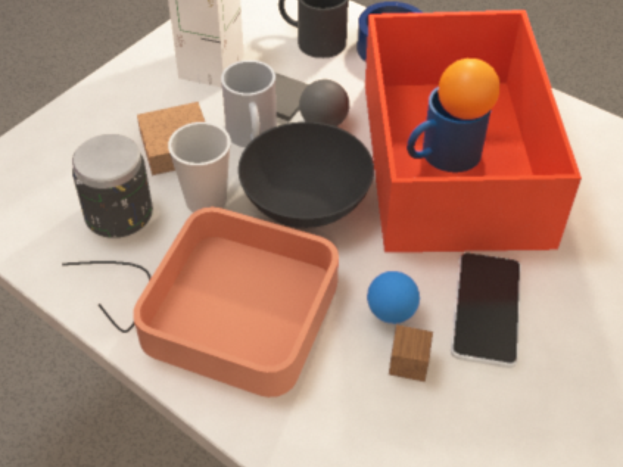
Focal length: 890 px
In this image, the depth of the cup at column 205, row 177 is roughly one hundred two centimetres.
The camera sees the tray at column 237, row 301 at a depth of one hundred centimetres.
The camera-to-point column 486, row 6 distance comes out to two hundred thirty-seven centimetres.
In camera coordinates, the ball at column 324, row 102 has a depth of one hundred thirteen centimetres.
